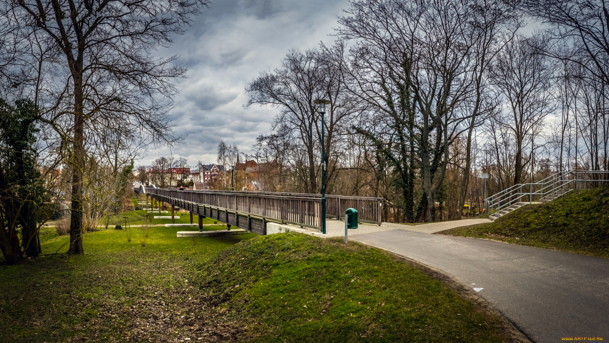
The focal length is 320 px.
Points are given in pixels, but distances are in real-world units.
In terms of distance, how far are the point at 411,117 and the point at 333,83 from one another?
22.5ft

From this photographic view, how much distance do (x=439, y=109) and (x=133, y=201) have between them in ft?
201

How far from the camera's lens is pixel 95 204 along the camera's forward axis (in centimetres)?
870

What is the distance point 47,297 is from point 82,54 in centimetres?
764

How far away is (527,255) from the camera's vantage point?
847cm

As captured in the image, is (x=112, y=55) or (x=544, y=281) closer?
(x=544, y=281)

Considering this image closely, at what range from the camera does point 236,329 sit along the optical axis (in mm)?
6414

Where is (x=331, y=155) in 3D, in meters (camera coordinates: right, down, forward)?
(2.22, -1.27, 26.03)

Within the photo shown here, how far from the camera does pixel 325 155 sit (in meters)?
25.5

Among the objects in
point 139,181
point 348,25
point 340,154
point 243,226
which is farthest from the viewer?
point 139,181

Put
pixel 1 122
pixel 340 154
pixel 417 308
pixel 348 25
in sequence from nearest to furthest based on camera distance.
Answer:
pixel 417 308 → pixel 1 122 → pixel 348 25 → pixel 340 154

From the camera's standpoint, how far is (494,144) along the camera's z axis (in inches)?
1174

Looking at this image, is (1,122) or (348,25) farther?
(348,25)

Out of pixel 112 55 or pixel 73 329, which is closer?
pixel 73 329

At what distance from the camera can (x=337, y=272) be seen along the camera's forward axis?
744 cm

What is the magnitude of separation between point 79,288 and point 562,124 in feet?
110

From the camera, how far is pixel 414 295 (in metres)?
5.87

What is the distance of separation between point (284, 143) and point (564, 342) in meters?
22.3

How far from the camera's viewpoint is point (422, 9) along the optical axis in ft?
60.1

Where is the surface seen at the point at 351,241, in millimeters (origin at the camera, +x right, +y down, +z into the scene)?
(1424, 2120, 9812)

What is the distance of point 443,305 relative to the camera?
5.38 metres

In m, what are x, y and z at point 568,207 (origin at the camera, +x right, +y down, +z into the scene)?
(9.79, 1.32, 11.95)

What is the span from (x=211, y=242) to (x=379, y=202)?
41.0 feet
